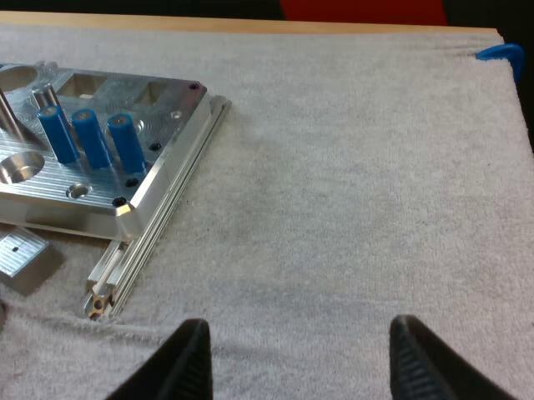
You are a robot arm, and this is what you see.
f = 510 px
A ruler laid along the blue cylinder at <51, 116> would read about 0.05m.
